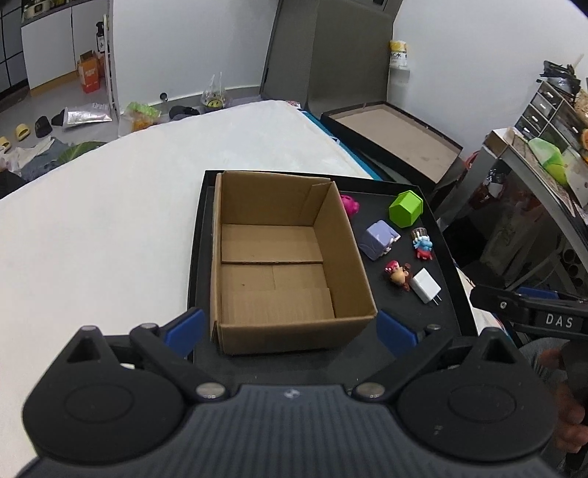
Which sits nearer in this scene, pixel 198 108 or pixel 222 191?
pixel 222 191

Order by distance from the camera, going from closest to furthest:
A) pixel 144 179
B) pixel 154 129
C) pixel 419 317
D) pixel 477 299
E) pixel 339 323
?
pixel 477 299 < pixel 339 323 < pixel 419 317 < pixel 144 179 < pixel 154 129

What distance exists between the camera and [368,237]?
1.318 ft

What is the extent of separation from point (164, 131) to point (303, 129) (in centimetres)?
31.7

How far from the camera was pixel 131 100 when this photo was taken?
1.15m

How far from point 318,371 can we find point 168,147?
0.48 m

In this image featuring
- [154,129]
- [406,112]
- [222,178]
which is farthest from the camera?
[406,112]

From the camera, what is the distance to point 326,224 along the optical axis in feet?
1.23

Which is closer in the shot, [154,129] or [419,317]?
[419,317]

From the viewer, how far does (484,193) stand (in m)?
0.58

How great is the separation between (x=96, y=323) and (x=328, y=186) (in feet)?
1.19

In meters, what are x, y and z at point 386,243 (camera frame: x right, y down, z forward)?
(0.140, -0.003, 0.387)

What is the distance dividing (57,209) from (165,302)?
290 millimetres

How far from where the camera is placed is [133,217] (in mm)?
381

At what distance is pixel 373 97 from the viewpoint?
0.89m

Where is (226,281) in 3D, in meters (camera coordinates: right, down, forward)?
(-0.083, 0.045, 0.340)

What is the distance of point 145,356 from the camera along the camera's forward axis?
0.238ft

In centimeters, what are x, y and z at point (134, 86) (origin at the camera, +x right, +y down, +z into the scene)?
(-83.3, -84.5, 109.5)

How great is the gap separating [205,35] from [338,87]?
0.91 meters

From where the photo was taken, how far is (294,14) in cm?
107.9

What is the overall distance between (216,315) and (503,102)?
3.225ft

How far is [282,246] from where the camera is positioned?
15.24 inches

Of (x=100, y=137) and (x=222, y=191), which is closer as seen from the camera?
(x=222, y=191)
